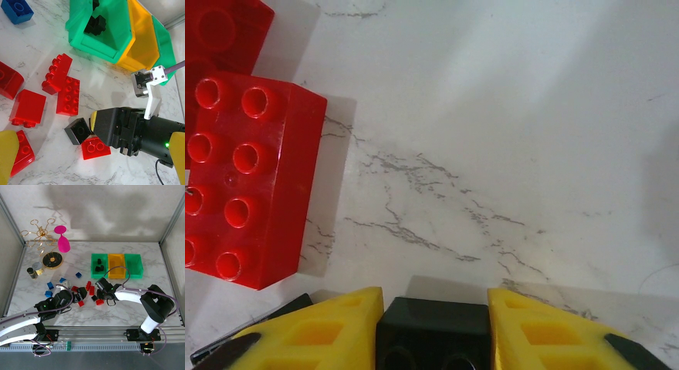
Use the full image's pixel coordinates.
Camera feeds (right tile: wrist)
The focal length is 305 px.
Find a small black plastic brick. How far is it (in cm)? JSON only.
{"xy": [432, 335], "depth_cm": 7.5}
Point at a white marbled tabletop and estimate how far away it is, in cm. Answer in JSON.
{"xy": [509, 116], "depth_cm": 9.4}
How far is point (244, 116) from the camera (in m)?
0.088
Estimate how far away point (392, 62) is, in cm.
10.0
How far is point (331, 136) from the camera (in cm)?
10.5
